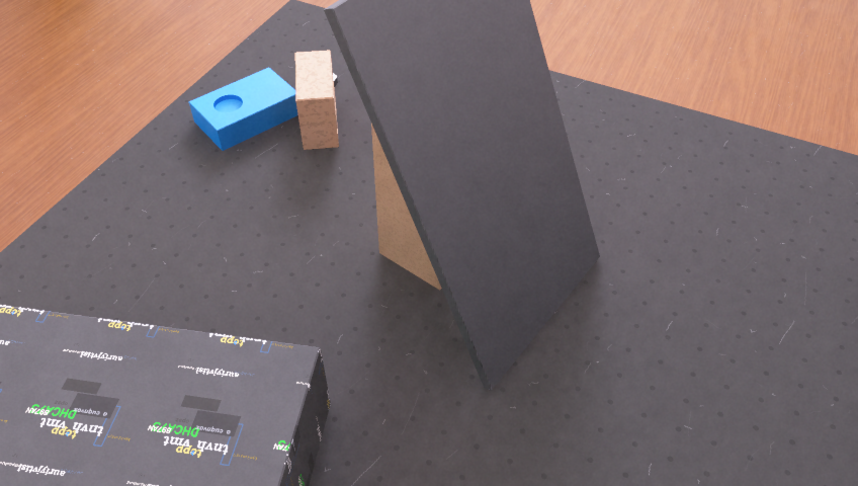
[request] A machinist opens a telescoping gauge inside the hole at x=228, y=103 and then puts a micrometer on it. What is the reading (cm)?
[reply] 2.2 centimeters
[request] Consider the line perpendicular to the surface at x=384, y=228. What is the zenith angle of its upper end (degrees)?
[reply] 90 deg
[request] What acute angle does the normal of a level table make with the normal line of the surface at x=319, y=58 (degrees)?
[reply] 0 deg
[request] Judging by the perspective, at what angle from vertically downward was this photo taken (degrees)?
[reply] 41 deg
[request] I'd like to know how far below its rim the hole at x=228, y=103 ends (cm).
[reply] 0.4 centimeters
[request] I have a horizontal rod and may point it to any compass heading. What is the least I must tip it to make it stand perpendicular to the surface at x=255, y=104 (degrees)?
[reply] 90 deg
